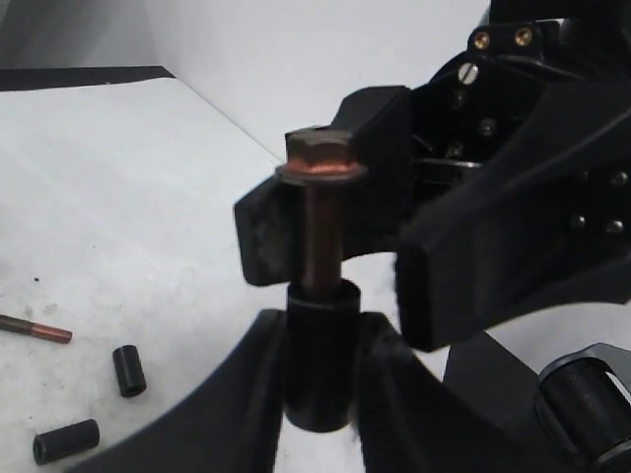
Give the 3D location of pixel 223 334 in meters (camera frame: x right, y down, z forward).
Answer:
(-0.086, 0.110, 0.450)

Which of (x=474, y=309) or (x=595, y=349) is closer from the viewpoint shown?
(x=474, y=309)

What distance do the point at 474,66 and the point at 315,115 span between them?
0.601 metres

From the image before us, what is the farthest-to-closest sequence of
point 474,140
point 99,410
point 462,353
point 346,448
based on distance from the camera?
point 462,353 → point 346,448 → point 99,410 → point 474,140

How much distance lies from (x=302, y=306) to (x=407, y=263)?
33 millimetres

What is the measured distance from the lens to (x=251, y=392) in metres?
0.079

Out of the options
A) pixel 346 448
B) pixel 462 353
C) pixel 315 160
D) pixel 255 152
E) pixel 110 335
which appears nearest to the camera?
pixel 315 160

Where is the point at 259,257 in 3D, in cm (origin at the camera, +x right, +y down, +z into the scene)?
(-1.2, 0.9, 10.6)

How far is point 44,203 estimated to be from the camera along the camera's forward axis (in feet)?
1.478

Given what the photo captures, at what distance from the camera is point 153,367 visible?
38.4cm

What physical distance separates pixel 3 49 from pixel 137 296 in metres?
0.795

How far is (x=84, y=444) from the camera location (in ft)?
0.996

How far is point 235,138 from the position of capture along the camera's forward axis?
77.6 cm

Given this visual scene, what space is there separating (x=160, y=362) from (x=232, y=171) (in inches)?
13.64

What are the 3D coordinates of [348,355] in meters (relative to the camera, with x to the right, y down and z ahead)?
(0.007, 0.031, 0.108)

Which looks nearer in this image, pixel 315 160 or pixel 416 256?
pixel 416 256

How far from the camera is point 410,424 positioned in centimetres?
7.1

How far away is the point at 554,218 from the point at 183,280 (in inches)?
16.33

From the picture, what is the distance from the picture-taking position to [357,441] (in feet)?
1.450

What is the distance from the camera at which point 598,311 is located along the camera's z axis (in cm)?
67.9

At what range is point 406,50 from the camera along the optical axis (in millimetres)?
656

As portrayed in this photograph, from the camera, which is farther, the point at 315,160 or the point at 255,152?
the point at 255,152

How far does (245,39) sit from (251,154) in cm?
17.4
